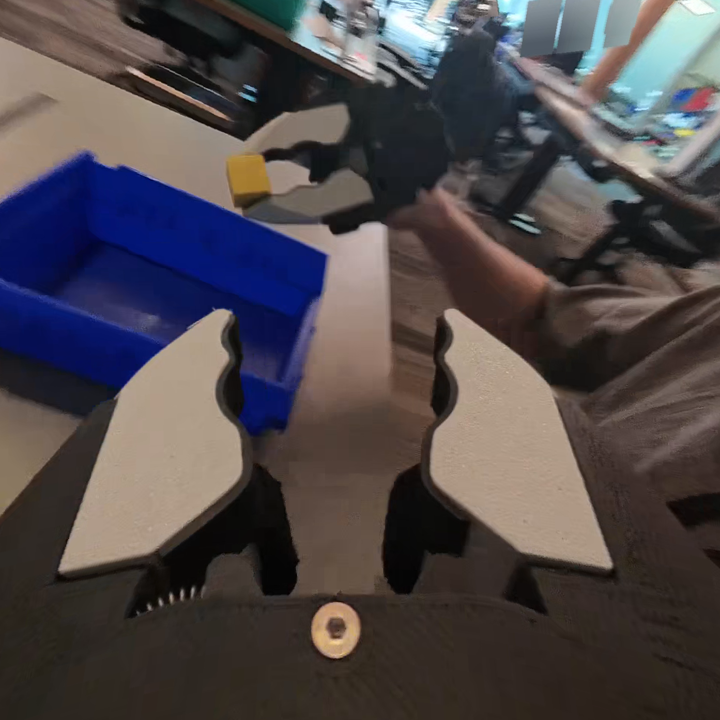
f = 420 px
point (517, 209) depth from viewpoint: 323 centimetres
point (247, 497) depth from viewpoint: 7 centimetres
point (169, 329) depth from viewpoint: 45 centimetres
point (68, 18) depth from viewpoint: 235 centimetres
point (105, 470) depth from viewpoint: 7 centimetres
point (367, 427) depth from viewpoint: 48 centimetres
